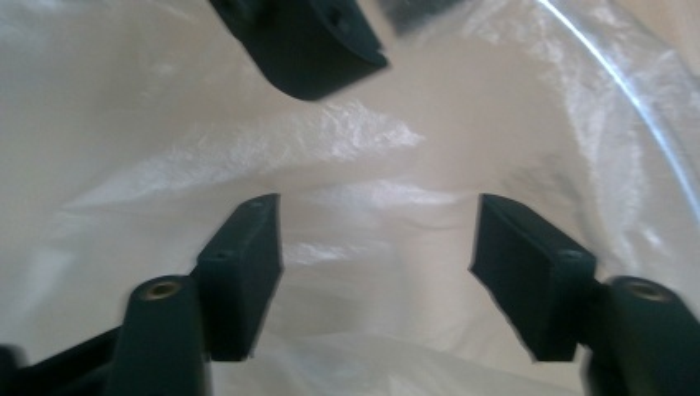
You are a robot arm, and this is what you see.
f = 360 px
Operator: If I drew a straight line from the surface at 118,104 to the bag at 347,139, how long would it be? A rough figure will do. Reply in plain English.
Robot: The bag at 347,139 lies at a distance from the surface at 118,104 of about 14 cm.
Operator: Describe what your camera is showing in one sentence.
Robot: Black gripper fingers reach in over a crinkled sheet of clear, shiny plastic that looks like a bag, with a beige surface showing through it.
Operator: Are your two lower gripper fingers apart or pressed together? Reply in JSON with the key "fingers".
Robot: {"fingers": "apart"}
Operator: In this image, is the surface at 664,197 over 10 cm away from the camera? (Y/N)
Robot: Y
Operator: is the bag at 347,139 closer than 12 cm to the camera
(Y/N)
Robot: N
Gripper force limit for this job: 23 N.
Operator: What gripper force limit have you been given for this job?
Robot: 23 N
